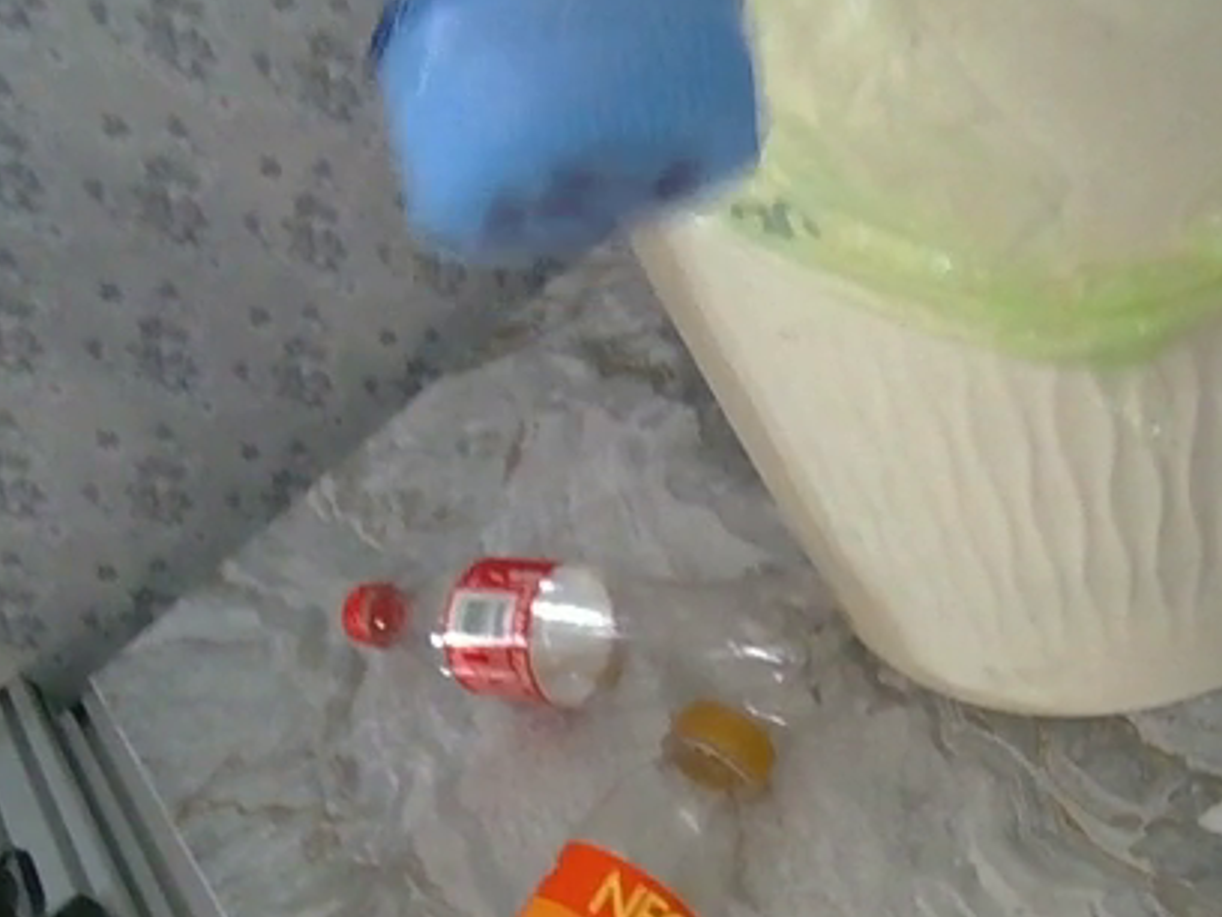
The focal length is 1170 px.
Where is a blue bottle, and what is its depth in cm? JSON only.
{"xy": [558, 52], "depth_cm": 8.7}
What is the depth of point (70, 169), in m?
0.611
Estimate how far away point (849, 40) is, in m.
0.225
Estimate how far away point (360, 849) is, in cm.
51.7
